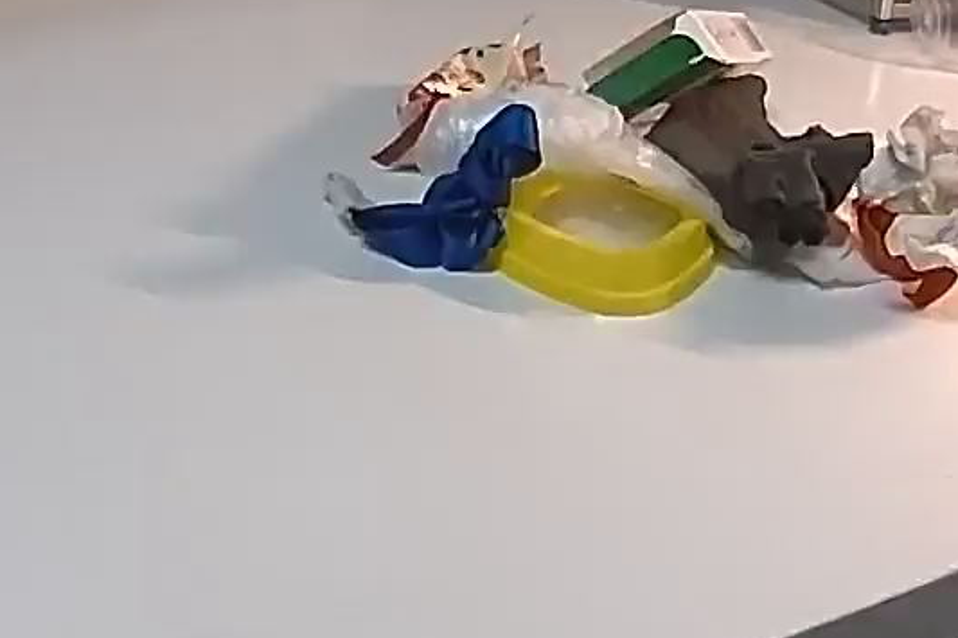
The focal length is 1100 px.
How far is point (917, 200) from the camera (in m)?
0.325
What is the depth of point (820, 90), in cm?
50.3
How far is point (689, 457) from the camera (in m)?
0.290
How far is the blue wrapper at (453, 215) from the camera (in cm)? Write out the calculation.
True size ≈ 6.3 cm
Edges: (388, 260), (542, 157)
Size in the image = √((542 − 388)² + (260 − 157)²) = 185 px
Distance from the camera = focal length × true size ÷ size in the image = 1100 × 6.3 ÷ 185 = 37.5 cm
